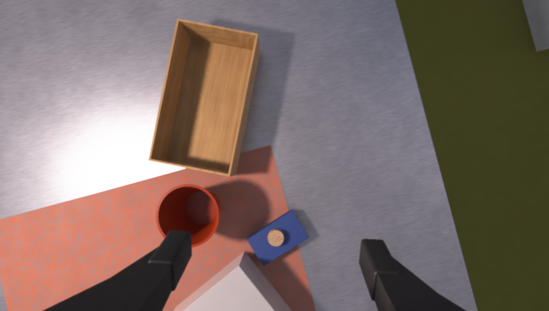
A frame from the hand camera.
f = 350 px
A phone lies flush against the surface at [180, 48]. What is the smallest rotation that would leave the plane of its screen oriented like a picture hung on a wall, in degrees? 0
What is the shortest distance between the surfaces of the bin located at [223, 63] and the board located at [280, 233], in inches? 3.2
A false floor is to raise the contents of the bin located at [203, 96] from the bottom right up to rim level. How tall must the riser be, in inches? 2.4
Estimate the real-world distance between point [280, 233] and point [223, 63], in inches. 9.8
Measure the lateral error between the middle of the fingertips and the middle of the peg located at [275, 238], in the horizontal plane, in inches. 2.4
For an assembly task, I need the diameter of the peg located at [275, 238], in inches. 0.8
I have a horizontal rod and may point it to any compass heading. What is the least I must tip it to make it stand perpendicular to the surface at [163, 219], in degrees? 8
